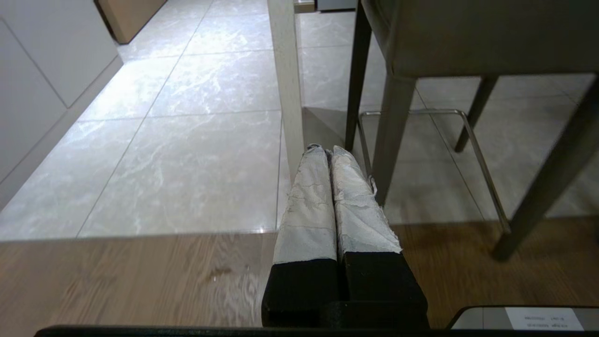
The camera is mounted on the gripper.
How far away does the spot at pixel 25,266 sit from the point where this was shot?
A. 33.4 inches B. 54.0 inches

A

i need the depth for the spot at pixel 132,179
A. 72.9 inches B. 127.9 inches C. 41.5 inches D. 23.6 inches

C

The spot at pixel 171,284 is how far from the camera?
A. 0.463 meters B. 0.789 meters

B

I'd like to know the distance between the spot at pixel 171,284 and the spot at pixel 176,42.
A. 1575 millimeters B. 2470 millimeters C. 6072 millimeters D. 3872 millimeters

A

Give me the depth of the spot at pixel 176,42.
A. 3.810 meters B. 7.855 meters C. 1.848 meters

C

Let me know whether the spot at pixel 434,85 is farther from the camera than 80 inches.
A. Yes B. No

B

